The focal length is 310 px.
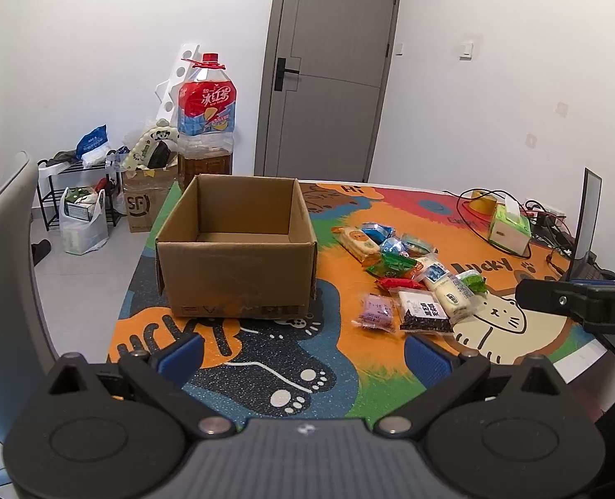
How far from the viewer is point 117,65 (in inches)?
56.40

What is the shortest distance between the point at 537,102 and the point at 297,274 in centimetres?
119.9

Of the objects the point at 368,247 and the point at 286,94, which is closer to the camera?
the point at 368,247

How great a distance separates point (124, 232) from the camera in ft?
5.717

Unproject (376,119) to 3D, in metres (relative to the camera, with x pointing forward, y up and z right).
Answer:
(2.091, 0.959, 0.511)

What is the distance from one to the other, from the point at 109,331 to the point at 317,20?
213.8cm

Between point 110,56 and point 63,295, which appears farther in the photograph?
point 110,56

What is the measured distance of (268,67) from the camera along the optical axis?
1728mm

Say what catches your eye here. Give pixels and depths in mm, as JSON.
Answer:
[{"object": "cardboard box", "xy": [236, 250], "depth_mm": 272}]

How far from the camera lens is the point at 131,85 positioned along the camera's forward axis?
153.8cm

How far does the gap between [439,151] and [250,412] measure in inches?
63.30

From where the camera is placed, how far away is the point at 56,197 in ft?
5.546

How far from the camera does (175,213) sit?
0.321 m

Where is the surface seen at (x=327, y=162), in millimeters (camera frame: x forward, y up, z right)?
(2199, 637, 146)

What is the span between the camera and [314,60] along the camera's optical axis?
1.769 metres

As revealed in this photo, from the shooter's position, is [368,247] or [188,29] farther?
[188,29]

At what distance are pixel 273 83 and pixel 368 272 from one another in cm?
178.7

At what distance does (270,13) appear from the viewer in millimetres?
1525
